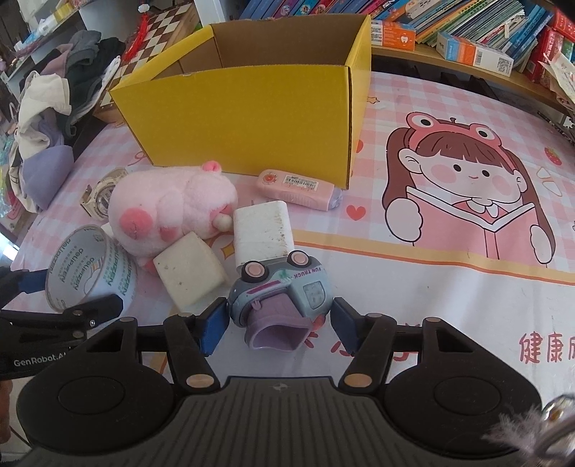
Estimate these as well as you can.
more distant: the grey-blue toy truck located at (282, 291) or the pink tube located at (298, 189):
pink tube
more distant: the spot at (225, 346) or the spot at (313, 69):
spot at (225, 346)
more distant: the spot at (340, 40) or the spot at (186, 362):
spot at (340, 40)
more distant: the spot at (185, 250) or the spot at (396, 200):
spot at (396, 200)
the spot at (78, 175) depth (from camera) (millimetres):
350
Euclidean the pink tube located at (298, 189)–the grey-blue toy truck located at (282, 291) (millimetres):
118
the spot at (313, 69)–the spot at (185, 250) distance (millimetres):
155
